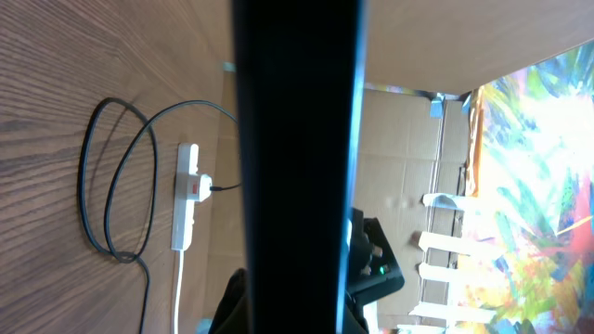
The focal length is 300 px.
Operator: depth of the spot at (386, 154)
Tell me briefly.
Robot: Measured from the camera, the spot at (386, 154) is 100.8 cm away.
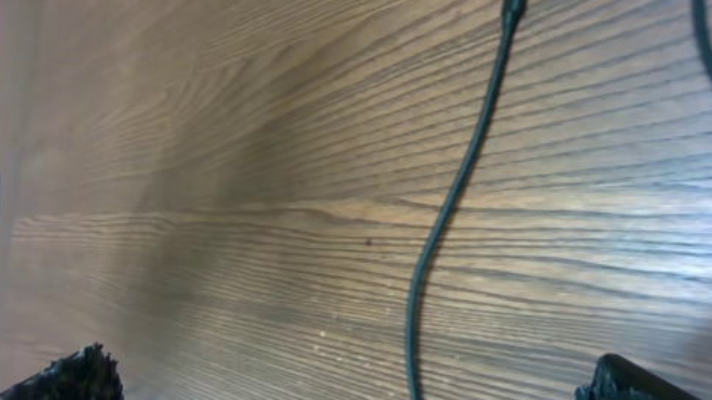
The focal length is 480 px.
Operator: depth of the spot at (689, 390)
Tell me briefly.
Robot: Measured from the camera, the spot at (689, 390) is 17.8 cm away.
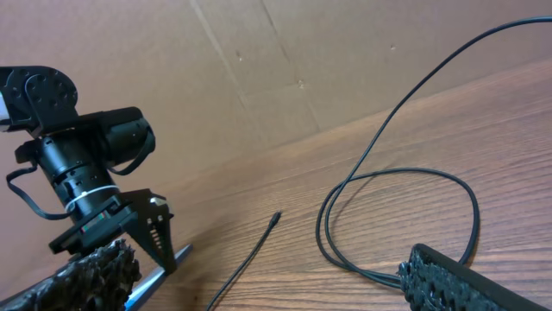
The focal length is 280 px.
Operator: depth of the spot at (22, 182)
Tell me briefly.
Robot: Measured from the camera, the spot at (22, 182) is 88.0 cm away.
